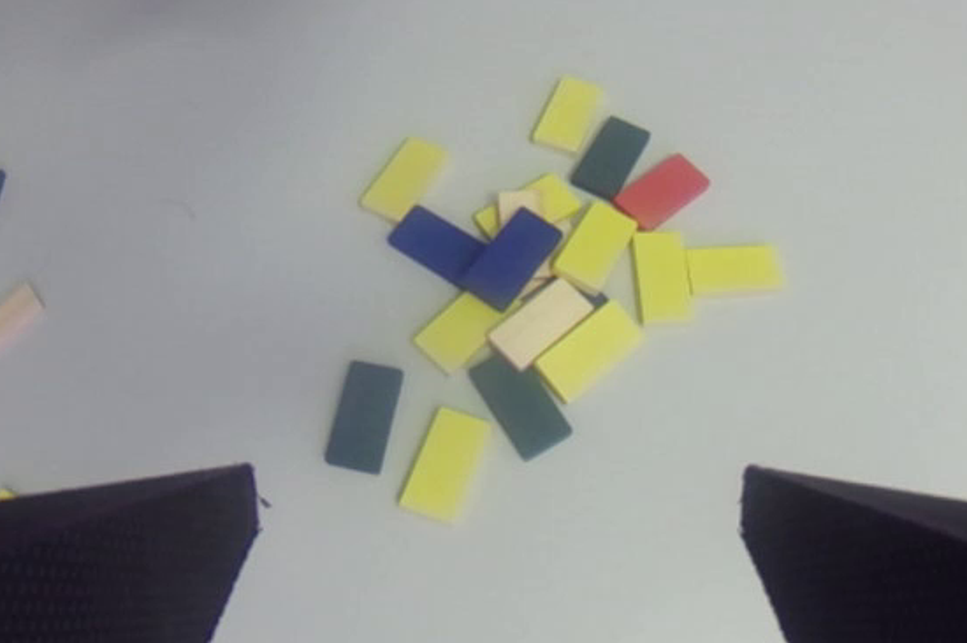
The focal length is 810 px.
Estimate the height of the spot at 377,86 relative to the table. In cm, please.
0.0
